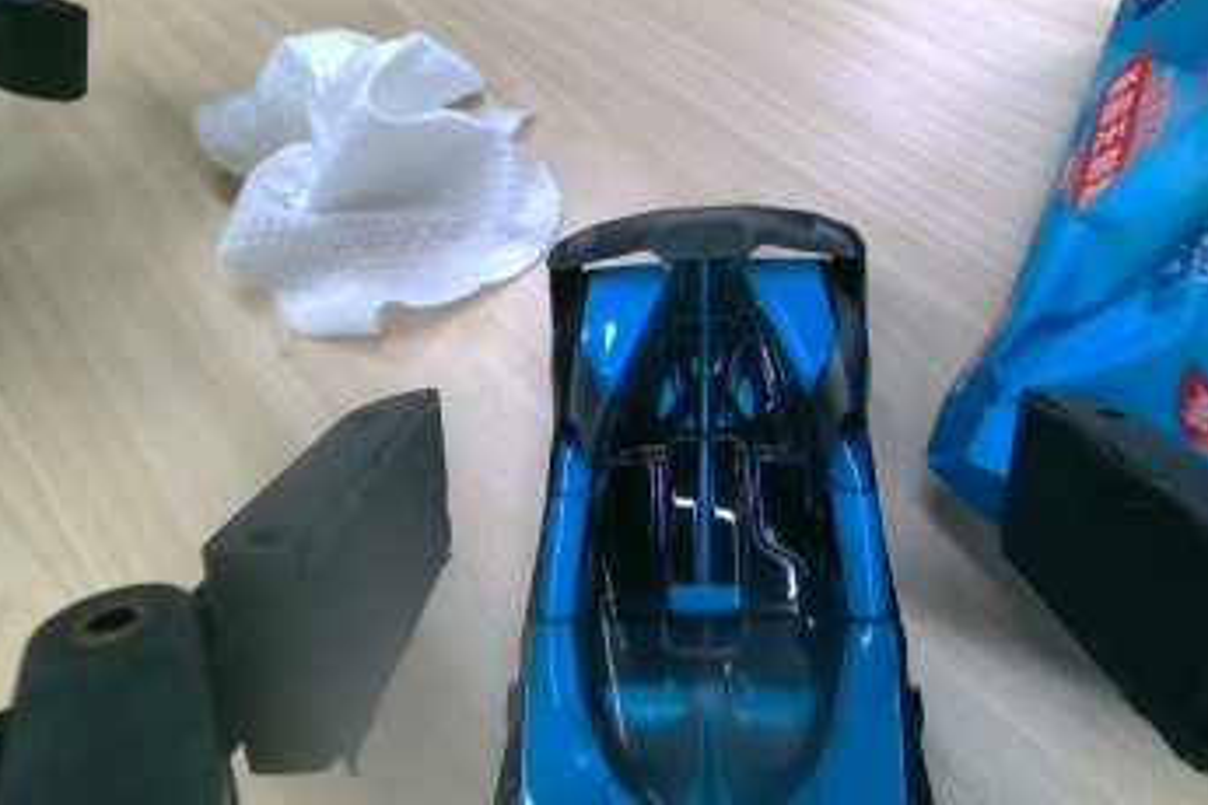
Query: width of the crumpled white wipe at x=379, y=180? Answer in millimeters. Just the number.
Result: 97
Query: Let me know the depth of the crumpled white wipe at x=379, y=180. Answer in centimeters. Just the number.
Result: 20.4
